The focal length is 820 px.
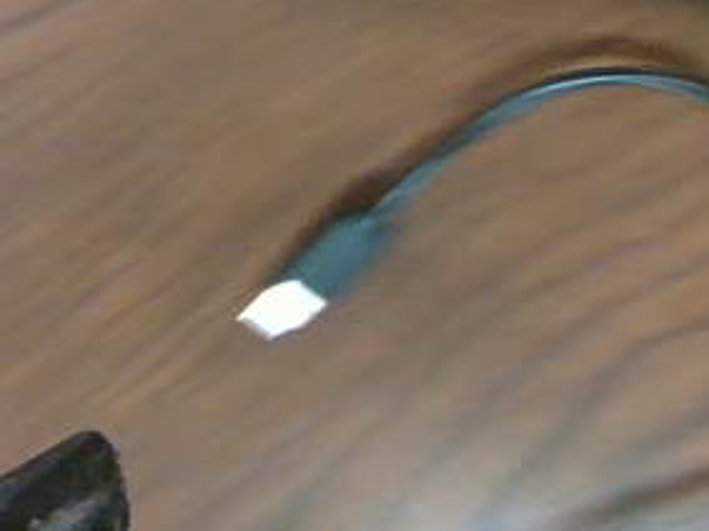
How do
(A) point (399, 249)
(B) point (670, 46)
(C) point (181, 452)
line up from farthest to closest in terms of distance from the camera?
(C) point (181, 452) > (A) point (399, 249) > (B) point (670, 46)

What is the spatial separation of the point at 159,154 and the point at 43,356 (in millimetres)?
67

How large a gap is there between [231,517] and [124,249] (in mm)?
81

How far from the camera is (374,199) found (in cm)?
22.5

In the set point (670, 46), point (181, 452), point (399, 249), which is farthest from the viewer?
point (181, 452)

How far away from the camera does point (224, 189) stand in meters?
0.24

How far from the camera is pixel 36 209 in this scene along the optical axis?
25.3cm

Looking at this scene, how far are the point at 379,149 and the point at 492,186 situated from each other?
0.03 meters

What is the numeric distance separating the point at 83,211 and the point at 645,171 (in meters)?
0.16

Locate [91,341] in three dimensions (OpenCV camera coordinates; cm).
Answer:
(-7.2, 2.1, 25.1)

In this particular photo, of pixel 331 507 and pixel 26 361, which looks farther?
pixel 26 361

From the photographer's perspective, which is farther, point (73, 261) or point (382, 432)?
point (73, 261)

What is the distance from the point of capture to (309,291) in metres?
0.23

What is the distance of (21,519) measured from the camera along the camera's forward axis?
0.09 meters

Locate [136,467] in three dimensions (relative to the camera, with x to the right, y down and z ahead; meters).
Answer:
(-0.059, 0.056, 0.249)

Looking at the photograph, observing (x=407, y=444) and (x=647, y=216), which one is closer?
(x=647, y=216)

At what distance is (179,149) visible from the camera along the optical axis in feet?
0.79

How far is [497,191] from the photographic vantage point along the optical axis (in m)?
0.22

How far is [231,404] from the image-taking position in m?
0.24

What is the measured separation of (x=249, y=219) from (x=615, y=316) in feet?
0.34

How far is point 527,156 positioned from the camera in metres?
0.21

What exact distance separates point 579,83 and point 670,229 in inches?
1.79

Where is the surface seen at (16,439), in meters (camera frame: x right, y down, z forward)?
(-0.094, 0.049, 0.259)
